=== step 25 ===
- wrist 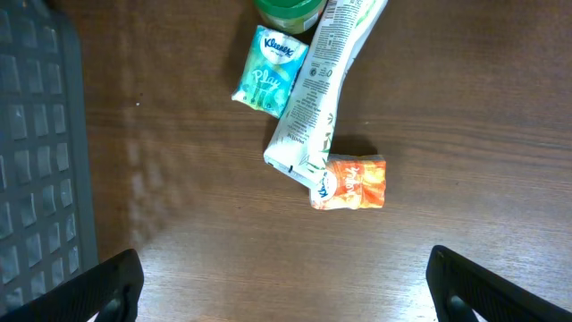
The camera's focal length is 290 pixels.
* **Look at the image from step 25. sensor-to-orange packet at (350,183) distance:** 0.291 metres.
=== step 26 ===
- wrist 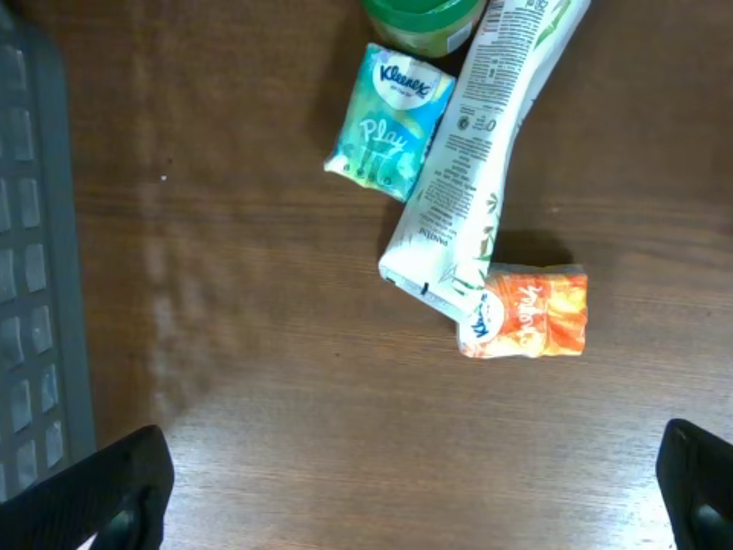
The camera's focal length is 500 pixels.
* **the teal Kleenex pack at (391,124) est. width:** 0.048 metres.
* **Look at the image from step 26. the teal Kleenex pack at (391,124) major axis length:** 0.075 metres.
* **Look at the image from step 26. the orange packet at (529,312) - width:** 0.060 metres.
